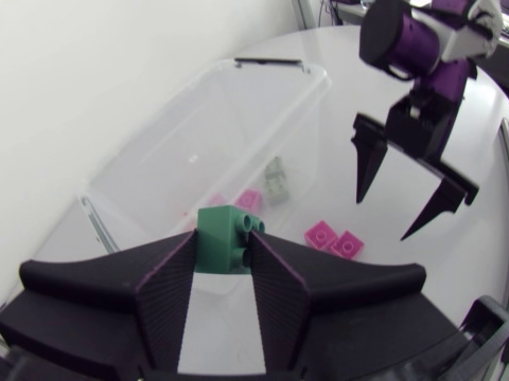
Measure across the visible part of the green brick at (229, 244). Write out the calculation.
Real size ≈ 2.9 cm
Edges: (228, 273), (231, 206)
Apparent size = √((231 − 228)² + (273 − 206)²) = 67 px
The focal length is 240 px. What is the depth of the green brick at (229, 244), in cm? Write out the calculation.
Depth = focal length × real size / apparent size = 240 × 2.9 / 67 = 10.4 cm
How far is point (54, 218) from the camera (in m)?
0.532
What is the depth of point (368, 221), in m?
0.273
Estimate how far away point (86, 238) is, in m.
0.455
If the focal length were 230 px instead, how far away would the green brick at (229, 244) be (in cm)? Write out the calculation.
Depth = focal length × real size / apparent size = 230 × 2.9 / 67 = 10.0 cm
